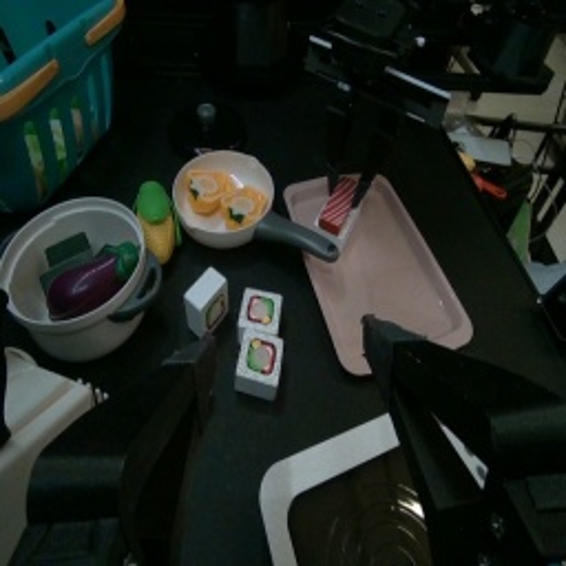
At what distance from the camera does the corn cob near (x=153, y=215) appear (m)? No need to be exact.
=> 0.36m
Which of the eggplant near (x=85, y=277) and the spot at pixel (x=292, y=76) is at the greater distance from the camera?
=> The spot at pixel (x=292, y=76)
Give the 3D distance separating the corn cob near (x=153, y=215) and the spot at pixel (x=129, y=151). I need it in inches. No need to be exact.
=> 7in
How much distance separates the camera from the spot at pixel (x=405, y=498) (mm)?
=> 278mm
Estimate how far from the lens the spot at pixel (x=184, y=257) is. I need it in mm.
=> 395mm
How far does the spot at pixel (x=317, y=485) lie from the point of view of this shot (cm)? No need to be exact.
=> 27cm
